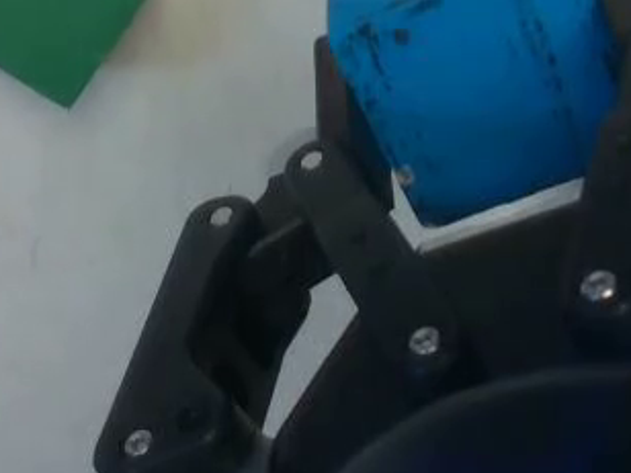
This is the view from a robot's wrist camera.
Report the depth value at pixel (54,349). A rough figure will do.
20 inches

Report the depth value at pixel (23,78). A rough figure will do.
16 inches

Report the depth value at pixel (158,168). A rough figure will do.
19 inches

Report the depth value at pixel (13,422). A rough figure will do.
21 inches

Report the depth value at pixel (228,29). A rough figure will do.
18 inches

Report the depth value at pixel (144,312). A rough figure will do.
20 inches

